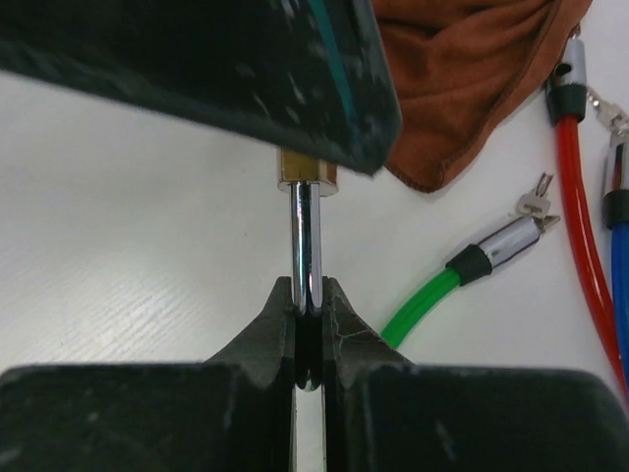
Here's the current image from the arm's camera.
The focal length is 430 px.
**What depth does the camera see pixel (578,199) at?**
The distance between the lens and pixel (578,199) is 278 mm.

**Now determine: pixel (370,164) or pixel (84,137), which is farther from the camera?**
Between pixel (370,164) and pixel (84,137), the greater distance from the camera belongs to pixel (84,137).

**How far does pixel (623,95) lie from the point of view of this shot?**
The depth of pixel (623,95) is 319 mm.

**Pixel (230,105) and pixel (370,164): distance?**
Between pixel (230,105) and pixel (370,164), the distance is 29 mm.

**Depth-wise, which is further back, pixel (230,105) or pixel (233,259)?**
Comparing pixel (233,259) and pixel (230,105), the more distant object is pixel (233,259).

